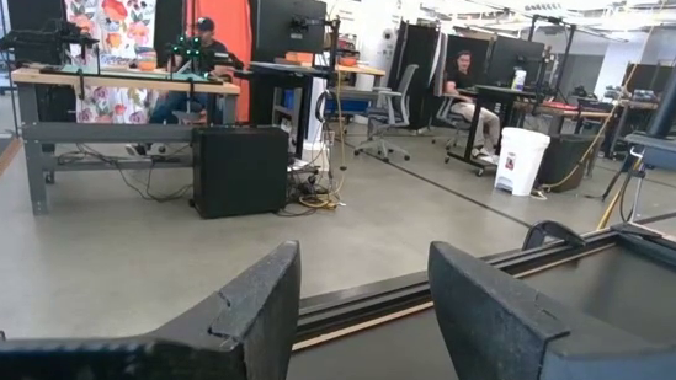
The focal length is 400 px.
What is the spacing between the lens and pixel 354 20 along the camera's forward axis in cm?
470.4

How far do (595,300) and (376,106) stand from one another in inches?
175.86

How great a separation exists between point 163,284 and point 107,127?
1064 mm

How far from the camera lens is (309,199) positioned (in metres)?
3.266

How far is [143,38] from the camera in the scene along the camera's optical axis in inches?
128.80

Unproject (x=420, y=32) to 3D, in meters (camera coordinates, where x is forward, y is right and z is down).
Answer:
(4.550, 0.939, -1.799)

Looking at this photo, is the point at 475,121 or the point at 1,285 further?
the point at 475,121

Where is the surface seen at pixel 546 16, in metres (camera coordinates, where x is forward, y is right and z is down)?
(4.978, 2.595, -2.167)

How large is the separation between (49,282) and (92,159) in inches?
44.64

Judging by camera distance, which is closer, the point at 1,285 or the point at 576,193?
the point at 1,285

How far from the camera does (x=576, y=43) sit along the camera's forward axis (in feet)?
16.146

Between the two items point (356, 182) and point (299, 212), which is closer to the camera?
point (299, 212)

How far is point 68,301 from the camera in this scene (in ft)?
5.586

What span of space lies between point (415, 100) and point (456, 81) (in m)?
0.513

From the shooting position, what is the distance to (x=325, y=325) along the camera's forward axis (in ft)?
1.379

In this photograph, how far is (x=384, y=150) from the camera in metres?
4.903

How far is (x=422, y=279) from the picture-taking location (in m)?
0.481

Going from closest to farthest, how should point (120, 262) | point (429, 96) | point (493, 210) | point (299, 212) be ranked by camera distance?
point (120, 262)
point (299, 212)
point (493, 210)
point (429, 96)

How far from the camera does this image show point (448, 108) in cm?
500.7

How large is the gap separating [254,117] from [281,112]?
275mm

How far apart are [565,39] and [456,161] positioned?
6.769 ft

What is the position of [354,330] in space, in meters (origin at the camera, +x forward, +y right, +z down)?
(0.426, 0.017, 0.150)

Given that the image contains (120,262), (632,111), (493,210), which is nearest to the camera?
(120,262)
